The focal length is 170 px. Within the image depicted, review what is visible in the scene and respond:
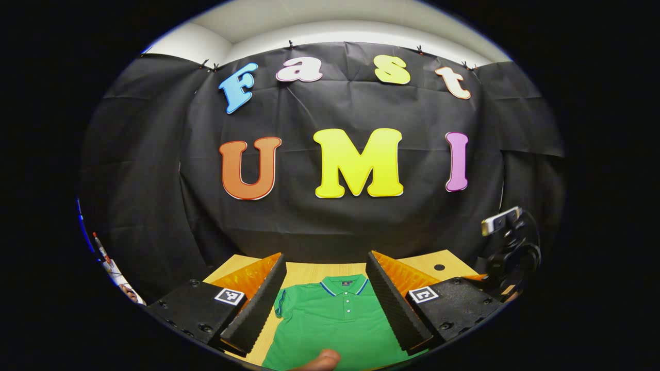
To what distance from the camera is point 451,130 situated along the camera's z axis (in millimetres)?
542

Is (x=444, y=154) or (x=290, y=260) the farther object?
(x=290, y=260)

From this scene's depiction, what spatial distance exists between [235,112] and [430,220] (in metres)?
1.08

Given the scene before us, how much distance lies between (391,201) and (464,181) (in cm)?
37.6

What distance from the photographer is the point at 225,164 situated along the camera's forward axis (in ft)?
2.10

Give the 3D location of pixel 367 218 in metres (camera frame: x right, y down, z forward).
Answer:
(0.148, 0.128, 0.615)

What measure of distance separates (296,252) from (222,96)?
1.00m

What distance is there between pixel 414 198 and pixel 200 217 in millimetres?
983

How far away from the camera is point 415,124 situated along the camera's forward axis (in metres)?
0.58

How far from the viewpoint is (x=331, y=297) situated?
0.43 m

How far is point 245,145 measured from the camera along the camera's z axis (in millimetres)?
645

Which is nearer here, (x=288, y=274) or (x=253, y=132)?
(x=288, y=274)

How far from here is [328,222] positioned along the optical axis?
2.070 feet

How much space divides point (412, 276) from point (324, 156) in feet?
1.91

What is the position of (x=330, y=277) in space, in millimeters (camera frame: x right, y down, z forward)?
(5, 381, 547)

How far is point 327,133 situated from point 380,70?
0.46 meters

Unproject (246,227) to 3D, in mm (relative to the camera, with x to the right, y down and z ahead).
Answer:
(-360, 189, 642)

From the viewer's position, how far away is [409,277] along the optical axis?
90 mm

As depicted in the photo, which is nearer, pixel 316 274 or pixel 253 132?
pixel 316 274

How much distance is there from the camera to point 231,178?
2.105 feet

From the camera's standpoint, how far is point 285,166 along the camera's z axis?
643mm
